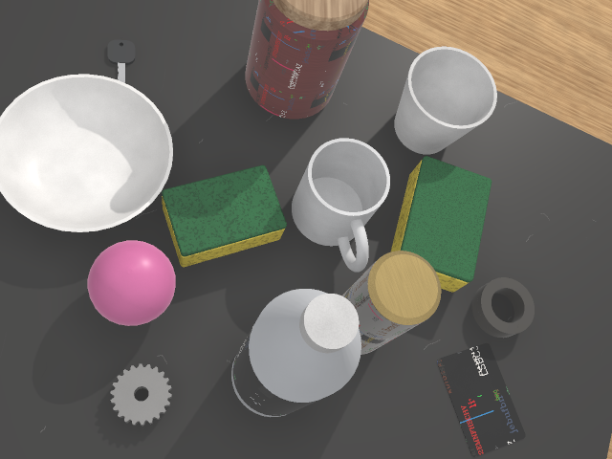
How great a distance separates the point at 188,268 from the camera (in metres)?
0.560

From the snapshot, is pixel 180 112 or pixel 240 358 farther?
pixel 180 112

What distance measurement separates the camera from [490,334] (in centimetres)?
59.1

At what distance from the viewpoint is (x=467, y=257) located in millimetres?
569

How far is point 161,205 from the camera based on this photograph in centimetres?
57.4

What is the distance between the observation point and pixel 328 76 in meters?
0.566

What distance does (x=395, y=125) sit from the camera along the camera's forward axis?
64.3 centimetres

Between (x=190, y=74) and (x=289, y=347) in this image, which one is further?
(x=190, y=74)

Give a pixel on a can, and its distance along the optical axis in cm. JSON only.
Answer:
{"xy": [393, 297], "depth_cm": 44.3}

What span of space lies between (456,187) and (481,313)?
0.114 m

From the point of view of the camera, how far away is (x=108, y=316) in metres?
0.493

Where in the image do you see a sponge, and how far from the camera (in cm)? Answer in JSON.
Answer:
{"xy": [223, 215], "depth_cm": 54.3}

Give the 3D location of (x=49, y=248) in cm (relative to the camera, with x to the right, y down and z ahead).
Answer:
(-21.3, 1.5, 54.3)

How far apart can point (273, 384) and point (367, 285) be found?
99mm

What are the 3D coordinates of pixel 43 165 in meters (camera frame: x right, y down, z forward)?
(-0.225, -0.055, 0.562)

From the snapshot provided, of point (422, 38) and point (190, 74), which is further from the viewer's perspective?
point (422, 38)

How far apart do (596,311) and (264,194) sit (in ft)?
1.102

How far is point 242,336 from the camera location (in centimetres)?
54.9

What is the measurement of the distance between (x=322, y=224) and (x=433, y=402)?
181 mm

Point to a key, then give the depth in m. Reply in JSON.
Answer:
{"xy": [120, 55], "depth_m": 0.612}

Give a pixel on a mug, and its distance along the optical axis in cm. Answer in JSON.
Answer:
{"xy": [344, 188], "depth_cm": 61.0}
